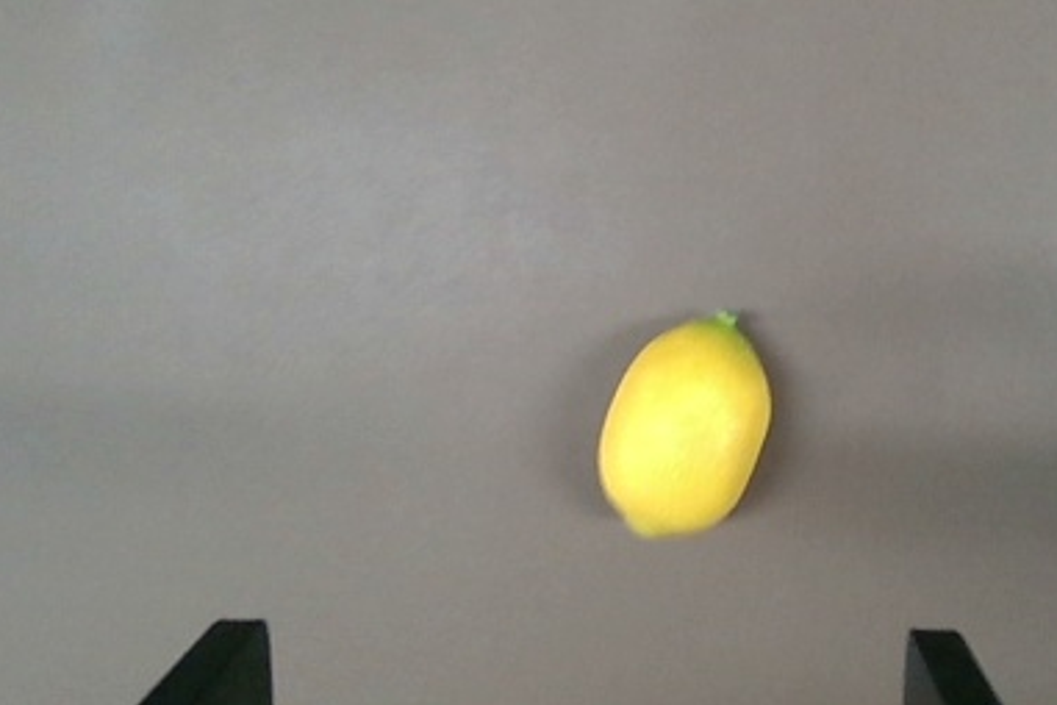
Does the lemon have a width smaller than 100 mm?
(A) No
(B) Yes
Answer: (B) Yes
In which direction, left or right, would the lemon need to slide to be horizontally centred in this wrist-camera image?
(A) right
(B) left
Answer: (B) left
